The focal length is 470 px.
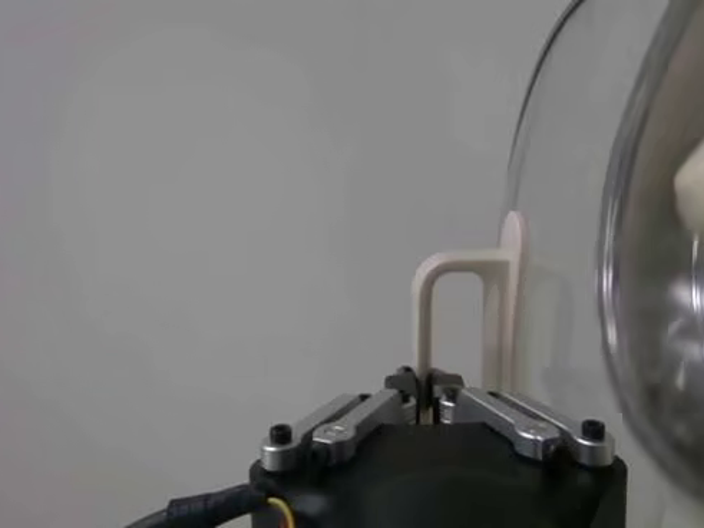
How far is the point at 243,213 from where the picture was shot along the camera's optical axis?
571 millimetres

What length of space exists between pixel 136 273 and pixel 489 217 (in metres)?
0.430

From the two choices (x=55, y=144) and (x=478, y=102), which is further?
(x=55, y=144)

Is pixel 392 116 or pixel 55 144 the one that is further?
pixel 55 144

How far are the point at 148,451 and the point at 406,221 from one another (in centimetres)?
45.2

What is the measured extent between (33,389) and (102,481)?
14.9 centimetres

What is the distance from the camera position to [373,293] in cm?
56.3

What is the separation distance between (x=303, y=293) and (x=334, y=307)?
0.137 ft

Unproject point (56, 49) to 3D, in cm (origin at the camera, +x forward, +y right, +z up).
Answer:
(57.0, -33.5, 24.4)

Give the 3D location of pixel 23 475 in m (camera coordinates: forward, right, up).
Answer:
(0.661, -0.432, -0.280)

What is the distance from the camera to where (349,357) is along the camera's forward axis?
0.582 metres

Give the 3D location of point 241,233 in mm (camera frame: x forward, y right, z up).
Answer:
(575, -129, 36)

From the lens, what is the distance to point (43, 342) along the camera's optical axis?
24.71 inches

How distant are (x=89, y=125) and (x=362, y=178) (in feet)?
1.068

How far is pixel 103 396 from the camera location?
0.632 meters

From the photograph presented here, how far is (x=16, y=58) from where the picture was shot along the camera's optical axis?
0.576 metres

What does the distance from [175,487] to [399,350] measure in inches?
13.95

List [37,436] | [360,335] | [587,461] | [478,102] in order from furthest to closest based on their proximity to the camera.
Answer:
[37,436], [360,335], [478,102], [587,461]

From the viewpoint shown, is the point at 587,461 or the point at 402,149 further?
the point at 402,149

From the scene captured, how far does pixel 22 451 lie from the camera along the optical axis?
2.149 feet

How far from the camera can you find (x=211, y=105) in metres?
0.555

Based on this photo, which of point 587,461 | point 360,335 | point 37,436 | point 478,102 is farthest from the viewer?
point 37,436

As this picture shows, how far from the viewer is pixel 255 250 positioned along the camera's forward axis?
22.68 inches
